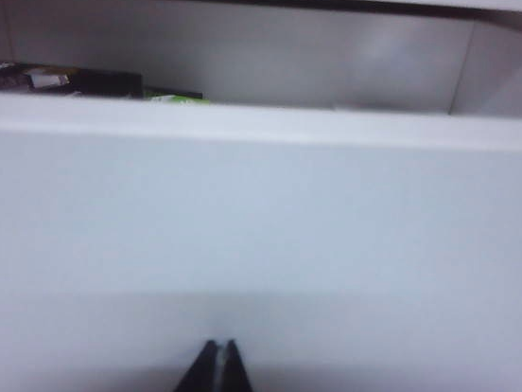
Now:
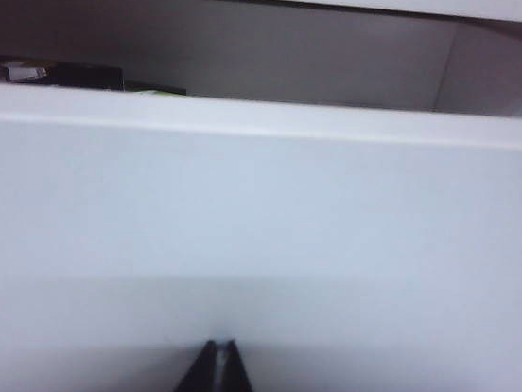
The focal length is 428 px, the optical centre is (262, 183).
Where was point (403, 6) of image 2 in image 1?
out of view
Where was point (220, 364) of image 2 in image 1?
on the gripper
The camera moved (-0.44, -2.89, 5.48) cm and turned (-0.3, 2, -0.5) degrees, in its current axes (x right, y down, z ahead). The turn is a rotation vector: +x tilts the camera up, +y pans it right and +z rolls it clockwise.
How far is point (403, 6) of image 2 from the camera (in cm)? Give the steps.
In image 1: out of view, so can't triangulate
Depth by eye ≈ 27.7 cm
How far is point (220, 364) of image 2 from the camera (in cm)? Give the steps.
In image 1: it moves with the camera, so can't triangulate
Depth by eye ≈ 8.9 cm
